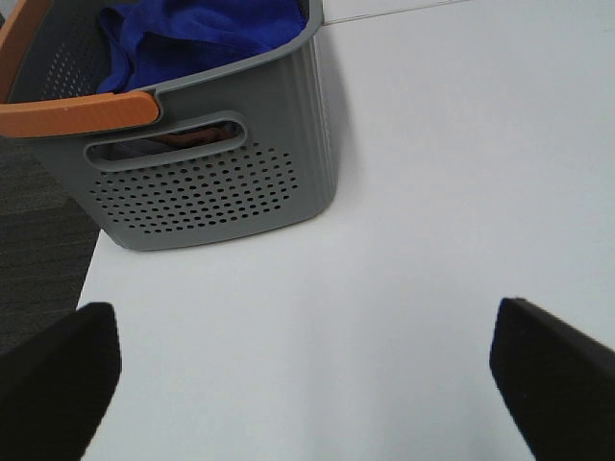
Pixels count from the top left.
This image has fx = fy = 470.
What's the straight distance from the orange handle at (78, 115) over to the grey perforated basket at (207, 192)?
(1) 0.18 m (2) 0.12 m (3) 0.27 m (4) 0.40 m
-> 2
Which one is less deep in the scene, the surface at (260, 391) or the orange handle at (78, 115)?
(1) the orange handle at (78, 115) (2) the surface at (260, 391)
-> 1
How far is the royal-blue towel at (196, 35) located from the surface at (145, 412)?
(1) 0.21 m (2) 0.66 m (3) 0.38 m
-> 3
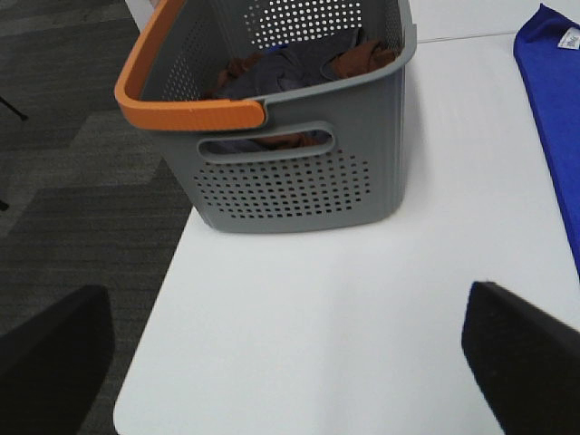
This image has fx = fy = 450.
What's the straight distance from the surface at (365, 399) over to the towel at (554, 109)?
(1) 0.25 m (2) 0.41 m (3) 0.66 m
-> 2
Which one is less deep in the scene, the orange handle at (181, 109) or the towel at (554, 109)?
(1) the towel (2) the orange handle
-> 2
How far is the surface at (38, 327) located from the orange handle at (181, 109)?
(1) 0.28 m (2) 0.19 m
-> 1
